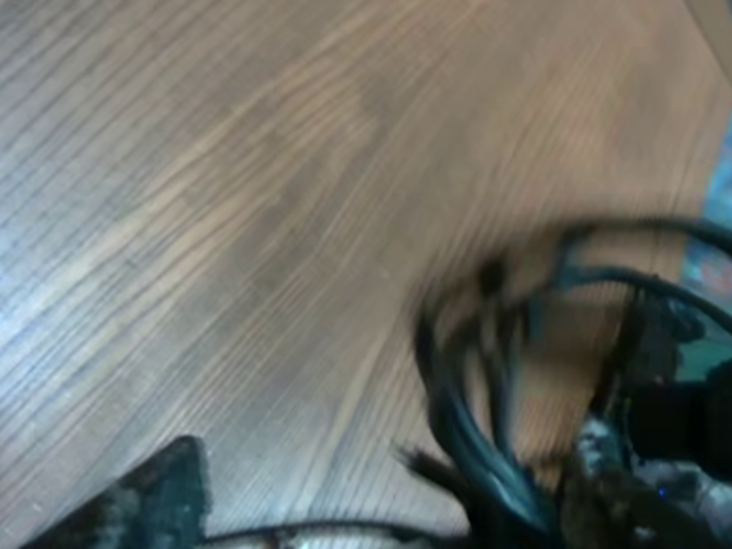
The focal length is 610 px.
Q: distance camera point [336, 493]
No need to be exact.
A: approximately 363 millimeters
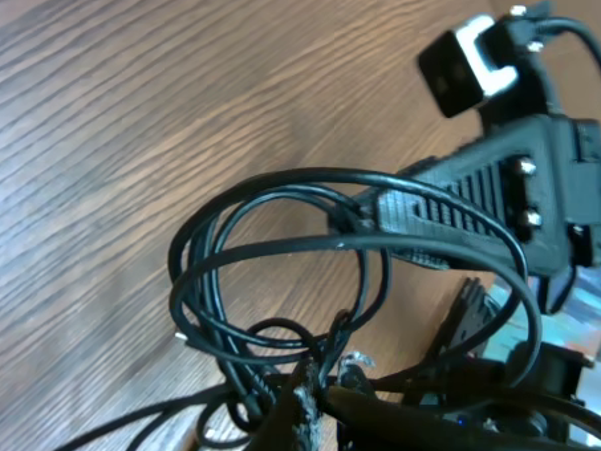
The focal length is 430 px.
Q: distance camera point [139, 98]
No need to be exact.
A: approximately 327 millimeters
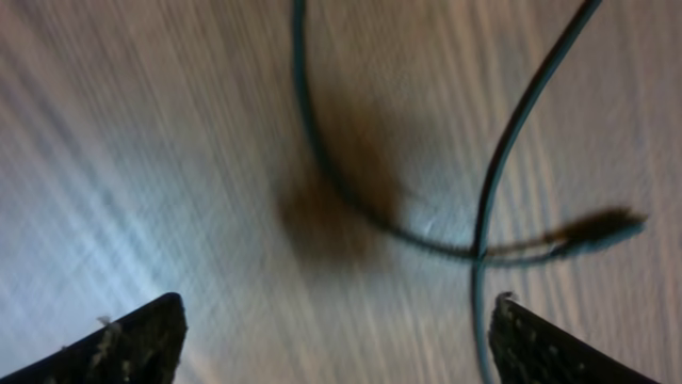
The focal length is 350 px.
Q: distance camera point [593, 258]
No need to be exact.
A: approximately 151 millimeters
